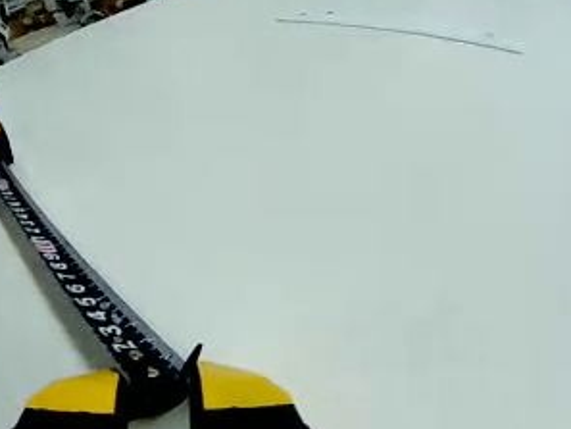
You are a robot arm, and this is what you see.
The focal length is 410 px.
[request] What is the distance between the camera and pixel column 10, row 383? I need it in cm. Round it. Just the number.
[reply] 12
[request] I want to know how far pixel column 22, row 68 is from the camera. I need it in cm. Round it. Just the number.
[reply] 49
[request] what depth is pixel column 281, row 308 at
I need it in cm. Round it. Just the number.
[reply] 15
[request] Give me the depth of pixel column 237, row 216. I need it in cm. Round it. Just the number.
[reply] 19
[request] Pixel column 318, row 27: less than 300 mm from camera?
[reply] no
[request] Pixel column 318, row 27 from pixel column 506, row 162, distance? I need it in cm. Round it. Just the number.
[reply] 30
